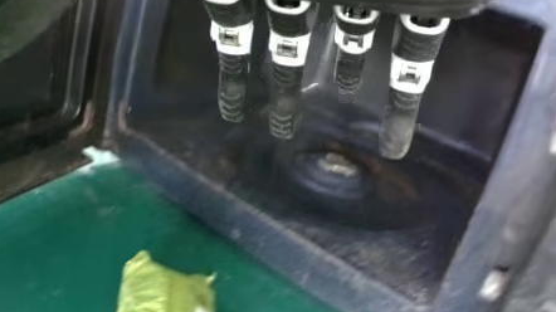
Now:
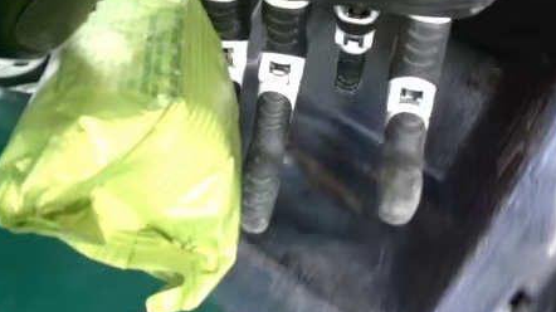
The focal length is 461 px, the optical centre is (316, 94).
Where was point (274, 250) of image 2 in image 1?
[340, 248]
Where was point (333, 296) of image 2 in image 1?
[382, 276]
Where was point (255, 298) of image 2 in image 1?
[331, 283]
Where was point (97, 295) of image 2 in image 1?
[226, 297]
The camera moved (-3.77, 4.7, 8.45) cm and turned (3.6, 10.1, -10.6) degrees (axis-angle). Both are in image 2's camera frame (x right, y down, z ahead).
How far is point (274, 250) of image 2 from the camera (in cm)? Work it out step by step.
Match in image 1: (340, 248)
Lens distortion: too large to triangulate
Estimated depth ≈ 20.7 cm
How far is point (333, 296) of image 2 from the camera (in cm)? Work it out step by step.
Match in image 1: (382, 276)
Lens distortion: too large to triangulate
Estimated depth ≈ 19.1 cm
